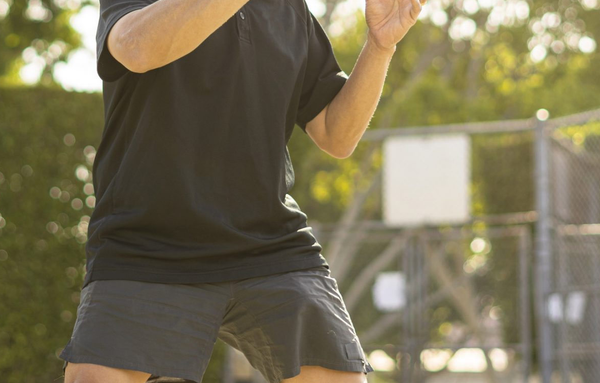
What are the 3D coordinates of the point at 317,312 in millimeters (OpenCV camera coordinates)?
(39, 282, 3252)

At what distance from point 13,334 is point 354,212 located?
279 inches

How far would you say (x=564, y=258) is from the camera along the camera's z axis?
41.7 feet

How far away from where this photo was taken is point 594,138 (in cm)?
1480

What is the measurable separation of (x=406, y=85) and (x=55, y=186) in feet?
30.4

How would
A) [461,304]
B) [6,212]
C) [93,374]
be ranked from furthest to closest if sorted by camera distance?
[461,304] > [6,212] > [93,374]

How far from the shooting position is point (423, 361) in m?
13.5

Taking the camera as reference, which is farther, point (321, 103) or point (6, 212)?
point (6, 212)

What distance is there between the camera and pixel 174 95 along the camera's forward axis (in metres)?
3.15

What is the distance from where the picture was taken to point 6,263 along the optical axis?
12.0 m

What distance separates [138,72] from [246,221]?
45 cm

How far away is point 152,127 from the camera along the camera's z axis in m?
3.15

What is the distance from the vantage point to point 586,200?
1379 centimetres

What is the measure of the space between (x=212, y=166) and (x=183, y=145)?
3.5 inches

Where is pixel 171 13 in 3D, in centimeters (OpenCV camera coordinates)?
(-27, -37, 286)

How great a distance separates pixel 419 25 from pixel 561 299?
881cm

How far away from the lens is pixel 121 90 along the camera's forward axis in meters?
3.19

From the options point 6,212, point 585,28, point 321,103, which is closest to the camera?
point 321,103

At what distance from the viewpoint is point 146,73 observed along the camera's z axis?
3.16m

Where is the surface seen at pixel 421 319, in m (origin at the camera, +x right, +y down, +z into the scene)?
(1.11, 1.17, 12.97)

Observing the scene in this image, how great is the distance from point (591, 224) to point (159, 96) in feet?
35.8

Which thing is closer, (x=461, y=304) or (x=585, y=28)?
(x=461, y=304)
